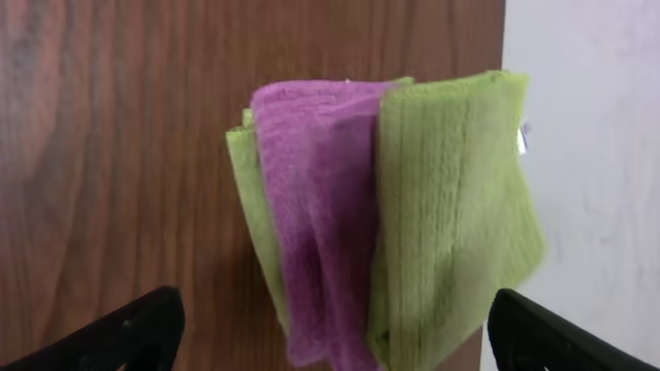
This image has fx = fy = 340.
Estimate how far the green cloth near [453, 206] sits to the left or right of the gripper tips. Use a full sentence.
To line the gripper up with the green cloth near [453, 206], it needs to move 5.5 cm to the right.
The green cloth near [453, 206]: how far in front of the fingers, along the direction the hand points? Use a full sentence.
Looking down the gripper's axis, the fingertips are behind the green cloth near [453, 206] by 6.2 cm.
State the distance between the gripper fingertips and the purple cloth near [321, 206]. Reply in plain English.
Distance from the fingertips to the purple cloth near [321, 206]: 6.9 cm.
